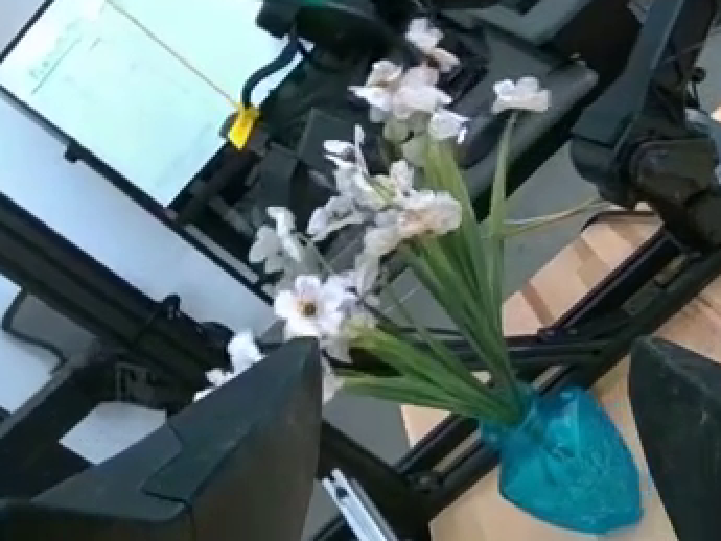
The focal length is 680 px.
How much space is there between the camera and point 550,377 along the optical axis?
1.883 feet

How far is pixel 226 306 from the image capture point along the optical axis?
11.383 feet

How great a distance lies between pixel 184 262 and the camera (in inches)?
132.49

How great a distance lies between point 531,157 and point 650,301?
333mm

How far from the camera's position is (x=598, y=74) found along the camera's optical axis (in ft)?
2.636

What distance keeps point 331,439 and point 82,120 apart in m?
2.868

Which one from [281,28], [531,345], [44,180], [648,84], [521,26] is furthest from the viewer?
[44,180]

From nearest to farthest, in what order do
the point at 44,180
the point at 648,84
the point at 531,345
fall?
the point at 648,84
the point at 531,345
the point at 44,180

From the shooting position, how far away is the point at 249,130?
1.485 ft

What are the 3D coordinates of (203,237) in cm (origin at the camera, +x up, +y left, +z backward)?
(16.4, 74.1, -334.6)

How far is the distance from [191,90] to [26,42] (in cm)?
68.3

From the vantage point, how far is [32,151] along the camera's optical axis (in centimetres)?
311.4

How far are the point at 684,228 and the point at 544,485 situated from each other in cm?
24.6

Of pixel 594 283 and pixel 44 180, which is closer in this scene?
pixel 594 283

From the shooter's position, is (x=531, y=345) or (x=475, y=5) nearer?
(x=475, y=5)

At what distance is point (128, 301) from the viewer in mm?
499

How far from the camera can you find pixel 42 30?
2.931 m

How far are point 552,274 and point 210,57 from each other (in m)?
2.627

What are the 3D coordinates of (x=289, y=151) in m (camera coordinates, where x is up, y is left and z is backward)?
(0.078, 0.045, -0.445)

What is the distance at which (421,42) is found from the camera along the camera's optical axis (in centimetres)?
42.8

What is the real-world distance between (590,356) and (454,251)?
9.16 inches

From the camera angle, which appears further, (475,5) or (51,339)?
(51,339)

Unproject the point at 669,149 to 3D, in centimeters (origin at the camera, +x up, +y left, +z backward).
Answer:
(8.9, -22.7, -47.3)
